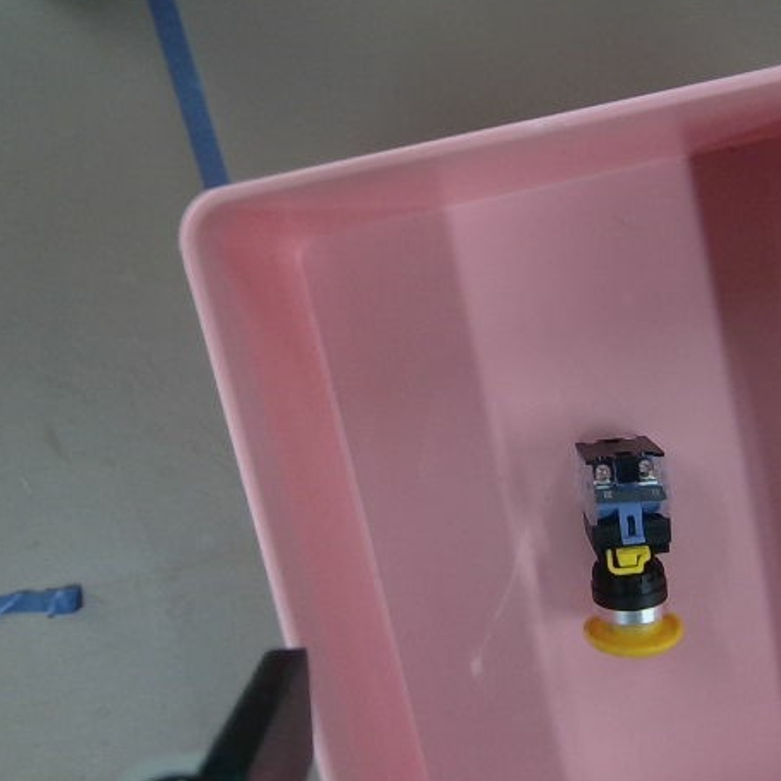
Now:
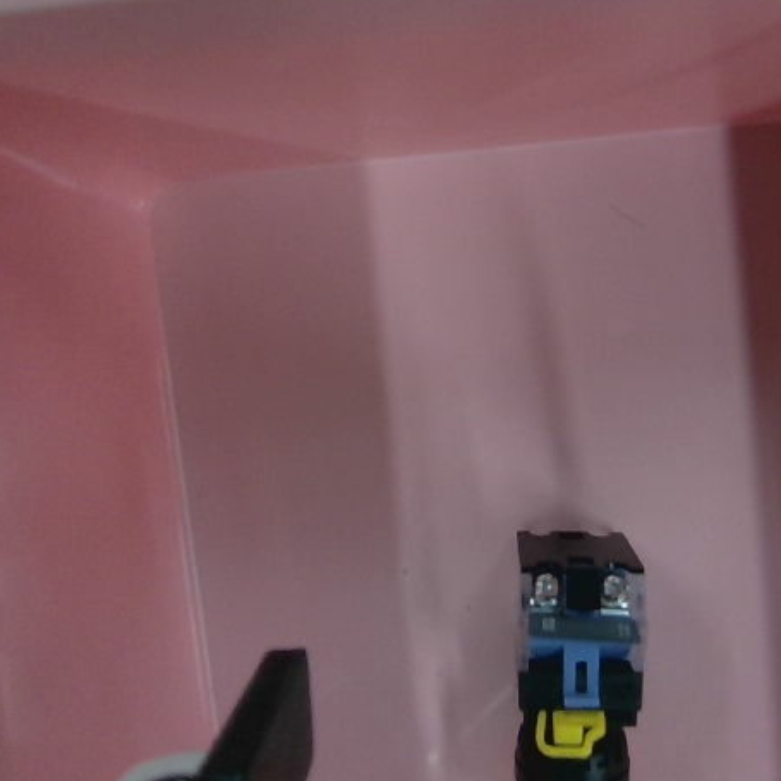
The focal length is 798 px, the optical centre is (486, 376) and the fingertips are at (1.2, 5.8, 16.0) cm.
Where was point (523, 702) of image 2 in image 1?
[596, 546]
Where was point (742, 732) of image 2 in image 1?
[737, 553]
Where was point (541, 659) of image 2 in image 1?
[605, 518]
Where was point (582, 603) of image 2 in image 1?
[627, 479]
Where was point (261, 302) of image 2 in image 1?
[383, 310]
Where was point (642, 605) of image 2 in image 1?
[665, 476]
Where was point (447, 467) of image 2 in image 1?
[523, 406]
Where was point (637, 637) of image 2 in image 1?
[664, 496]
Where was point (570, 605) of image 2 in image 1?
[620, 481]
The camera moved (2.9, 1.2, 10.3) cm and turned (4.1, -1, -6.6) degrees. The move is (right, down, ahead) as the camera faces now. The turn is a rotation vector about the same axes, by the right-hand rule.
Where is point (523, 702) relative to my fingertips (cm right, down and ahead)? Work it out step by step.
In image 1: (596, 546)
Lens distortion: small
Corrected for the turn = (596, 546) rotated by (-4.1, 1, 6.6) degrees = (588, 620)
Disparity in y = 620 − 702 = -82 px
Pixels from centre = 620 − 376 = 244 px
Depth = (focal length × move down − pixels from centre × move ahead) / disparity = (798 × 1.2 − 244 × 10.3) / (-82) = (957.6 − 2513.2) / (-82) = -1555.6 / (-82) = 19.0 cm
Right of the camera = (x − centre x) × depth / focal length = (523 − 486) × 19.0 / 798 = 0.9 cm
Down from the camera = (y − centre y) × depth / focal length = (702 − 376) × 19.0 / 798 = 7.8 cm
From the fingertips = (right, down, depth) − fingertips = (0.9, 7.8, 19.0) − (1.2, 5.8, 16.0) = (-0.3, 2.0, 3.0) cm
Between the fingers? no
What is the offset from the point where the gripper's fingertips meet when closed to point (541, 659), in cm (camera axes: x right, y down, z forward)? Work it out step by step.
In image 1: (605, 518)
Lens distortion: small
Corrected for the turn = (605, 518) rotated by (-4.1, 1, 6.6) degrees = (601, 592)
Disparity in y = 592 − 659 = -67 px
Pixels from centre = 592 − 376 = 216 px
Depth = (focal length × move down − pixels from centre × move ahead) / disparity = (798 × 1.2 − 216 × 10.3) / (-67) = (957.6 − 2224.8) / (-67) = -1267.2 / (-67) = 18.9 cm
Right of the camera = (x − centre x) × depth / focal length = (541 − 486) × 18.9 / 798 = 1.3 cm
Down from the camera = (y − centre y) × depth / focal length = (659 − 376) × 18.9 / 798 = 6.7 cm
From the fingertips = (right, down, depth) − fingertips = (1.3, 6.7, 18.9) − (1.2, 5.8, 16.0) = (0.1, 0.9, 2.9) cm
Between the fingers? no
